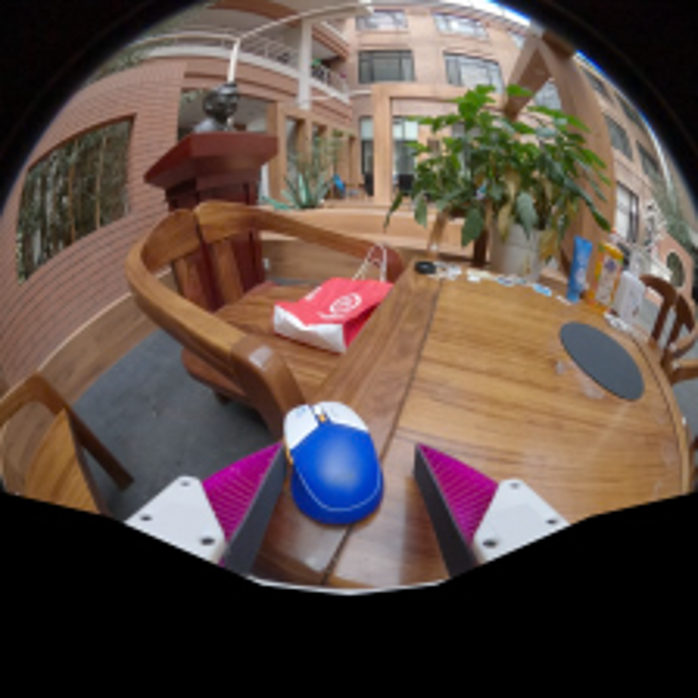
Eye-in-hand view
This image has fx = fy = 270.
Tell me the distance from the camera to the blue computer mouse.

152 millimeters

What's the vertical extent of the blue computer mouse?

43 millimeters

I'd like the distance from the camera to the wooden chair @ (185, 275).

673 millimeters

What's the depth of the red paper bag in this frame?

658 millimeters

